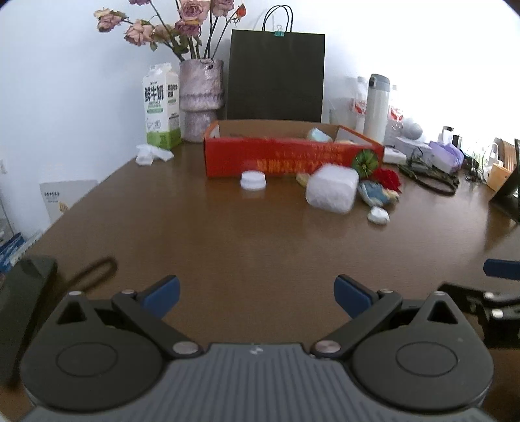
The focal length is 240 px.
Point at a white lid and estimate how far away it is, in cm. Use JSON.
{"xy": [253, 179], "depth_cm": 37.2}
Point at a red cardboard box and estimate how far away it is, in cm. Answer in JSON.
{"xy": [286, 161], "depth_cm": 40.0}
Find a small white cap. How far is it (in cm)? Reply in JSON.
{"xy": [378, 215], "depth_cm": 29.7}
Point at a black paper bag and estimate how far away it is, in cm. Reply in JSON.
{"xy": [276, 75], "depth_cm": 55.4}
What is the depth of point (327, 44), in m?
0.583
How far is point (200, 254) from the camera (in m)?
0.239
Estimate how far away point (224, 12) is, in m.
0.426
